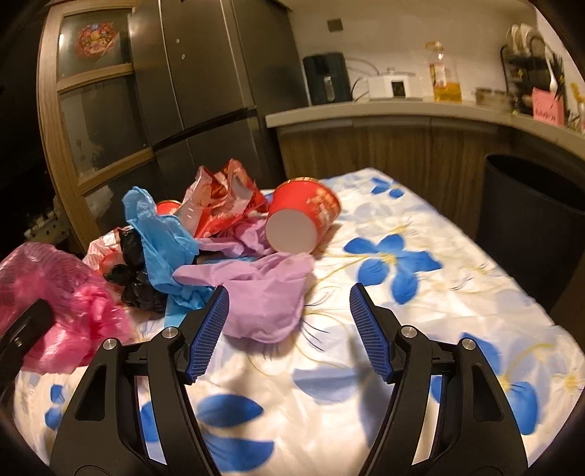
What's the depth to the point at [174, 268]? (in inches)
6.6
Camera distance of the point at [369, 344]? (in inches)
3.1
If you stretched a string from the point at [163, 82] straight to the point at [274, 99], how long would it be? (in inches)
22.0
